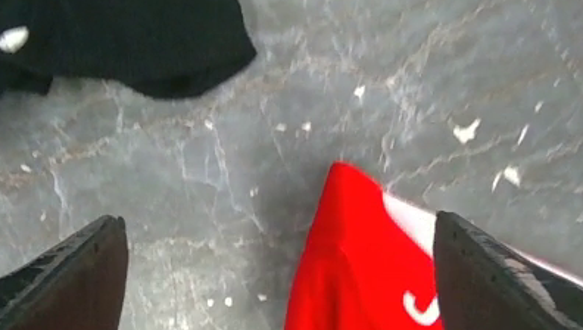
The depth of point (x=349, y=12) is 267 mm.
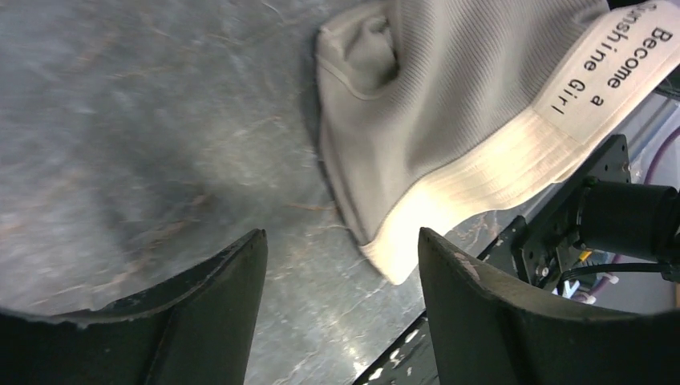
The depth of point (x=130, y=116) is 132 mm.
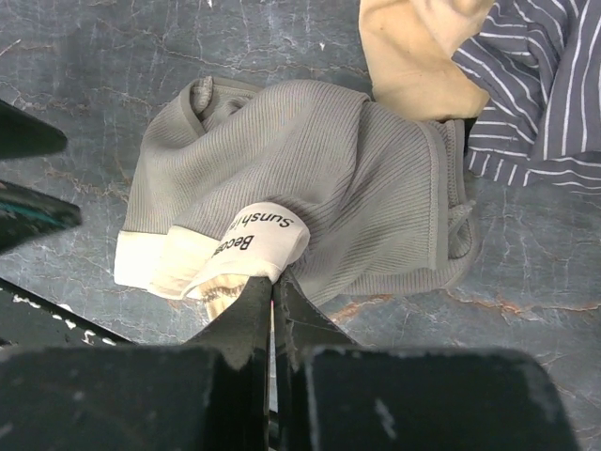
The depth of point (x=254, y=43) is 231 mm.
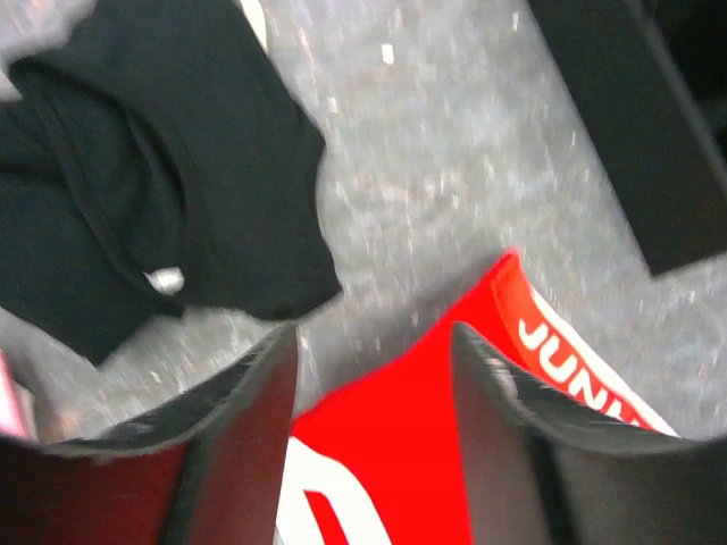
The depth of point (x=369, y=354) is 275 mm.
